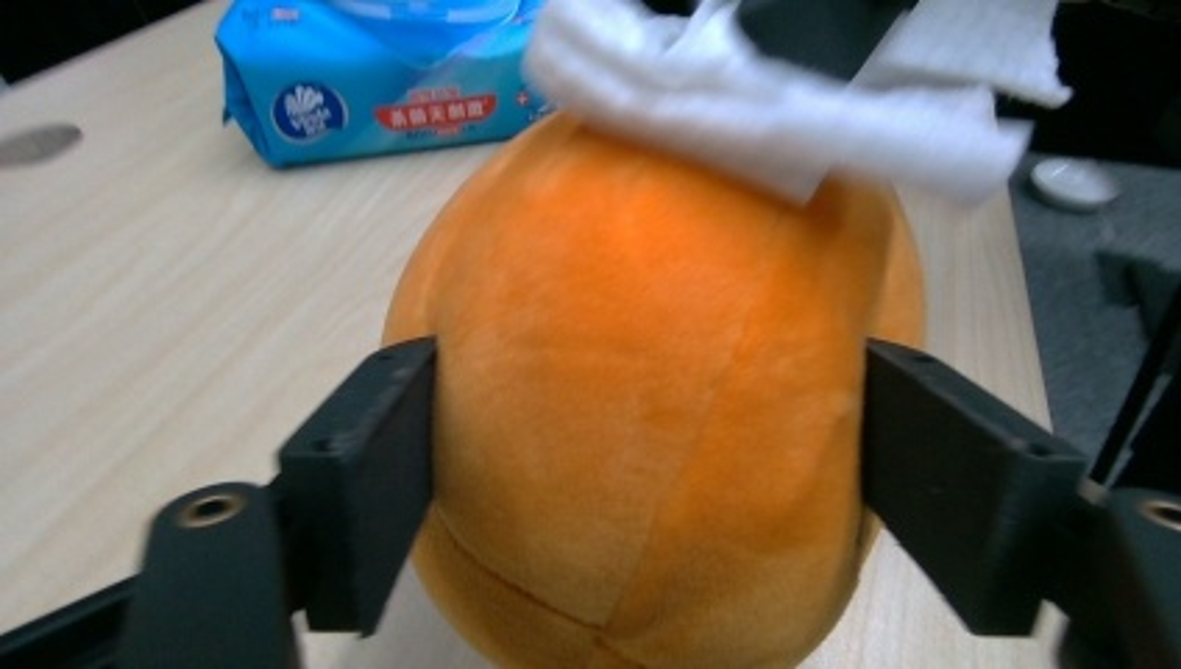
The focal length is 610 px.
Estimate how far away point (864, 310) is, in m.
0.085
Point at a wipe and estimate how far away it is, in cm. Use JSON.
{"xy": [667, 76], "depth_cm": 8.0}
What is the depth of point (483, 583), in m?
0.083
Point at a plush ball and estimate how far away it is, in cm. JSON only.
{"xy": [653, 305], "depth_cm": 7.3}
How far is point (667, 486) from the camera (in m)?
0.072
